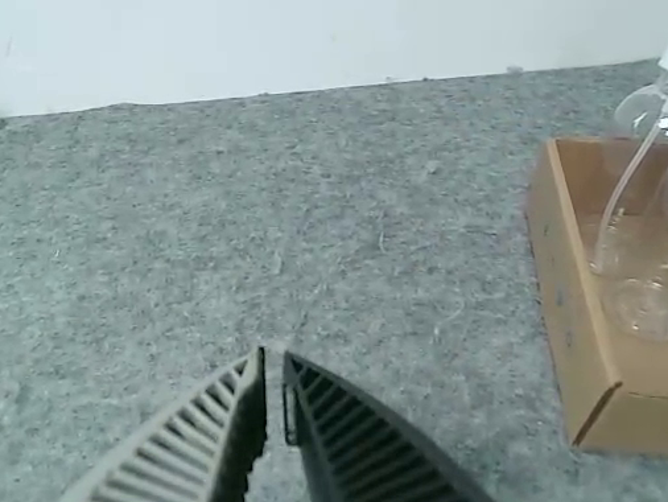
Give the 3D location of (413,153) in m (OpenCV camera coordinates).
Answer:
(0.052, -0.064, 0.396)

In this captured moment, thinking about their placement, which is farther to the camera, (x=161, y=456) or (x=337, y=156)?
(x=337, y=156)

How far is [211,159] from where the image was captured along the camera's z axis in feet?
1.271

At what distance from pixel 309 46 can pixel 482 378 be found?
27.9 centimetres

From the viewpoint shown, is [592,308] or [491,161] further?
[491,161]

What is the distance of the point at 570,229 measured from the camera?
0.949ft

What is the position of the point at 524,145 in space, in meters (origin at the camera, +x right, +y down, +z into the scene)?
(0.127, -0.070, 0.406)

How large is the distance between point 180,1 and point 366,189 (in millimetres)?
186

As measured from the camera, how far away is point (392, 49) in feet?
1.502

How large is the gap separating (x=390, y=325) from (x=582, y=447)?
101mm

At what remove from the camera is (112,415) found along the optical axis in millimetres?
269

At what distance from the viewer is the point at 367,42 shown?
17.78 inches

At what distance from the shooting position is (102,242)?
335 mm

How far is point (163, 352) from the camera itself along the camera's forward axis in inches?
11.40

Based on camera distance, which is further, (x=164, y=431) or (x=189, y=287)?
(x=189, y=287)

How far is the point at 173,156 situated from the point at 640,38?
0.364 m

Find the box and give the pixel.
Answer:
(557, 278)

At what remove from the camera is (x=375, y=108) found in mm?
425
